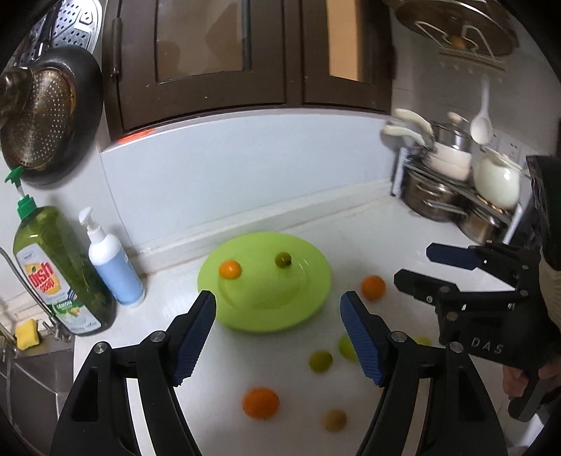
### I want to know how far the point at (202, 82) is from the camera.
Approximately 0.307 m

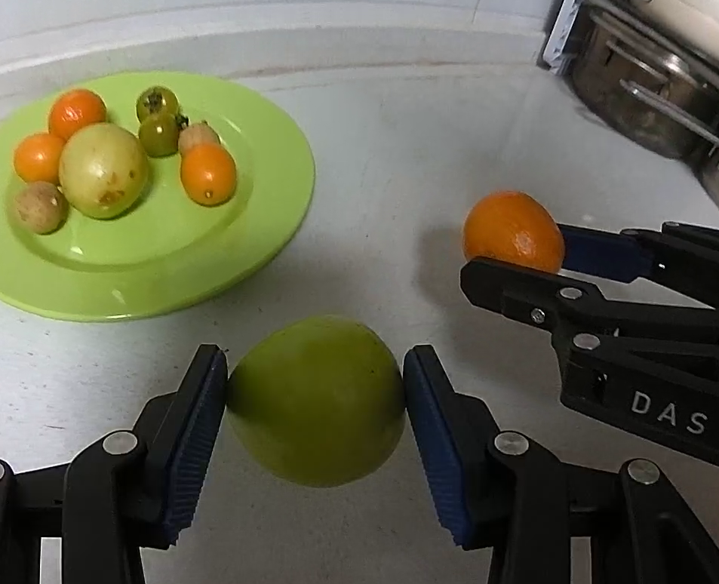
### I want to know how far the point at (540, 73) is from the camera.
Approximately 0.509 m

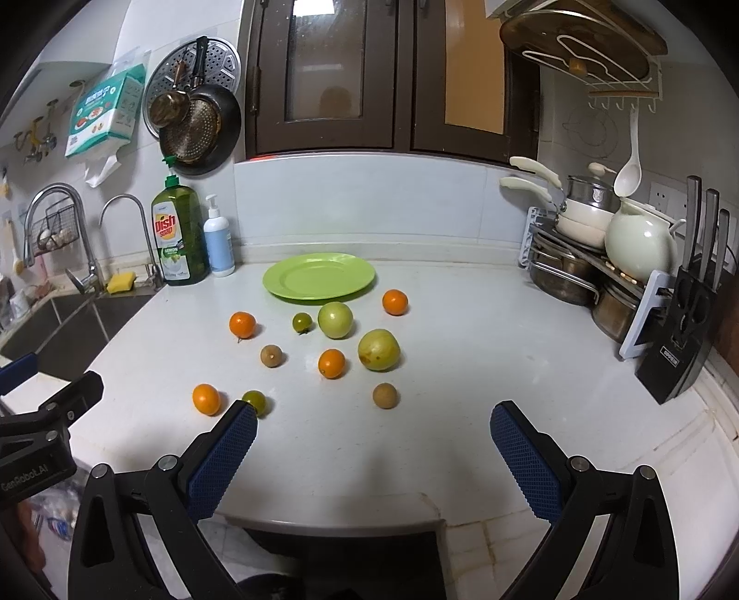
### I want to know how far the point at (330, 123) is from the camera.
Approximately 0.561 m

